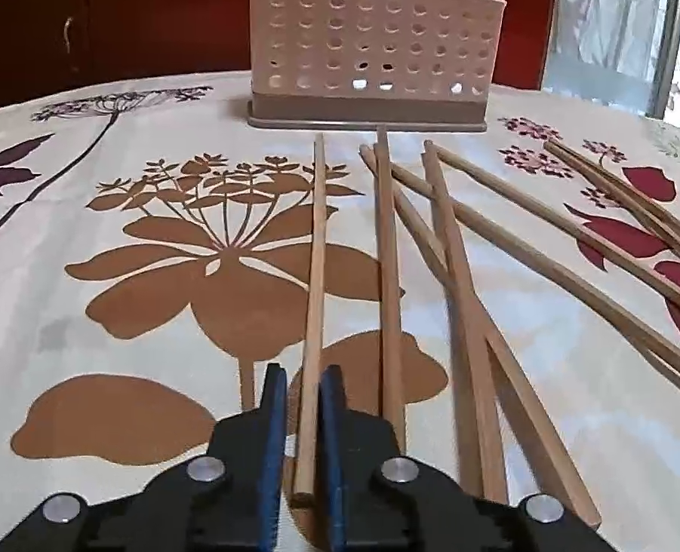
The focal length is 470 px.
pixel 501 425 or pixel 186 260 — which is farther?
pixel 186 260

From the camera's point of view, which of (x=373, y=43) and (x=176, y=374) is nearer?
(x=176, y=374)

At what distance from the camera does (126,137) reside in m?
0.284

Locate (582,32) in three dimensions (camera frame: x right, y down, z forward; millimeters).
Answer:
(843, -815, 1270)

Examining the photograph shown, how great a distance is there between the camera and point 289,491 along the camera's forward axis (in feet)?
0.346

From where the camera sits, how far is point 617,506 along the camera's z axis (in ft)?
0.336

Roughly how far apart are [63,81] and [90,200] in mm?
623

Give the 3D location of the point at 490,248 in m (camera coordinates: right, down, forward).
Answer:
(0.068, -0.012, 0.202)

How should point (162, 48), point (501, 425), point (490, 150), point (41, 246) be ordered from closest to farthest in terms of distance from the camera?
point (501, 425)
point (41, 246)
point (490, 150)
point (162, 48)

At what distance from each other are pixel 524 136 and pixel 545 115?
3.77 inches

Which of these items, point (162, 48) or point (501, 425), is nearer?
point (501, 425)

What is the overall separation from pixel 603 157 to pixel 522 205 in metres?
0.163

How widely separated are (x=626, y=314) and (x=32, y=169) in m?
0.332

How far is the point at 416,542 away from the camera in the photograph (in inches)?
2.51

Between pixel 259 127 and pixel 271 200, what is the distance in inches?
4.35

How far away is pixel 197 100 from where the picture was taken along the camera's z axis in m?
0.357

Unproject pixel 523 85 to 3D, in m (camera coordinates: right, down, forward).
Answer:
(0.297, -0.299, 0.656)

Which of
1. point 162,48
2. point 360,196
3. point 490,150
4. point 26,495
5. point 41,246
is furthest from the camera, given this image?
point 162,48

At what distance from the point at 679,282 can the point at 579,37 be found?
4.934 ft

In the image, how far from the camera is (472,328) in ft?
0.496

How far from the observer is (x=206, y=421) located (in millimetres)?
120

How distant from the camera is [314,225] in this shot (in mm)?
204

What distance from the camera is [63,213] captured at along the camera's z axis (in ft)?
0.657
